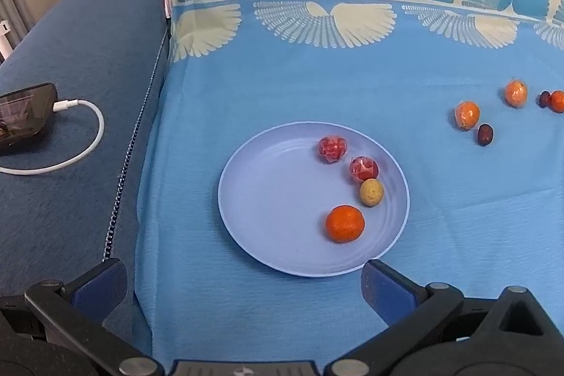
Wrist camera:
How wide must the gripper open to fit around the pale blue plate? (Unit: cm) Roughly is fine.
20
Out of the blue cloth at (5, 232) and the pale blue plate, which is closer in?
blue cloth
What's the z-distance of the blue sheet at (500, 215) from the camera? (Unit: cm) Roughly is fine.
34
